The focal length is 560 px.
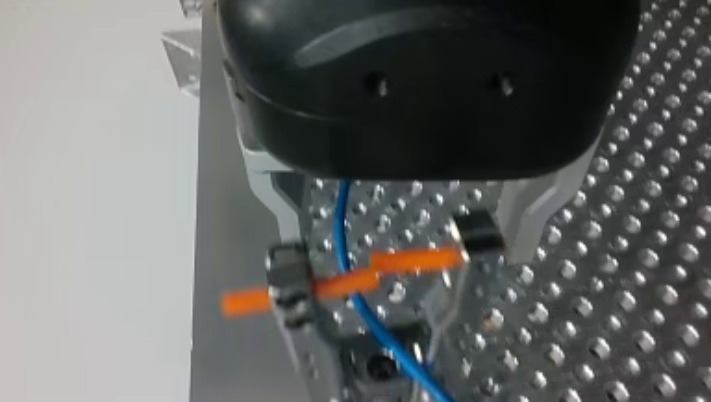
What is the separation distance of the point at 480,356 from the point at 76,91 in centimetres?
30.9

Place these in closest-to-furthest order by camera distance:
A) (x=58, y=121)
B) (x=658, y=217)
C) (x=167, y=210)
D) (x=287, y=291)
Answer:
1. (x=287, y=291)
2. (x=658, y=217)
3. (x=167, y=210)
4. (x=58, y=121)

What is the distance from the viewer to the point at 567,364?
0.762ft

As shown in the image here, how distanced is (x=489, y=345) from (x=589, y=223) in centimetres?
8.5

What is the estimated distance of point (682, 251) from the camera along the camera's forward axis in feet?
0.864

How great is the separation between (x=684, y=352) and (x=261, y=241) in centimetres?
19.4

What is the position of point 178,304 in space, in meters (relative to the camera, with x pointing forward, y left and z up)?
(0.280, 0.088, -0.052)

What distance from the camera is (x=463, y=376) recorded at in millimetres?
231

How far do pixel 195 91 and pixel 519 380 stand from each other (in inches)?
10.55

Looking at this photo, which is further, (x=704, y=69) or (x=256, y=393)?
(x=704, y=69)

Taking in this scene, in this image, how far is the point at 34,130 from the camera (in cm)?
36.0

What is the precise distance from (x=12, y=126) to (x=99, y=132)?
0.195ft

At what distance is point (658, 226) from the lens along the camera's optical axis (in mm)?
272

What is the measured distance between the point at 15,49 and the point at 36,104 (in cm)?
7.5

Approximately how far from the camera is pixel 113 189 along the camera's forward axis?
325 millimetres

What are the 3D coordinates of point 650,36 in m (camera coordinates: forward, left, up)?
(0.362, -0.189, 0.105)

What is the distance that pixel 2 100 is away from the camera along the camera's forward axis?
0.380 m

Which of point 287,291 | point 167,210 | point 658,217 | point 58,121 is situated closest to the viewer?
point 287,291

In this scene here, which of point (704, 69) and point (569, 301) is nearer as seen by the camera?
point (569, 301)

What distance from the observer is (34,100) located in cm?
37.7

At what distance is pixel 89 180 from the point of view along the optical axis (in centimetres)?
33.0

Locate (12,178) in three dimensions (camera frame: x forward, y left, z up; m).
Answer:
(0.335, 0.201, 0.013)

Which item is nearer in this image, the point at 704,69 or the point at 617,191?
the point at 617,191
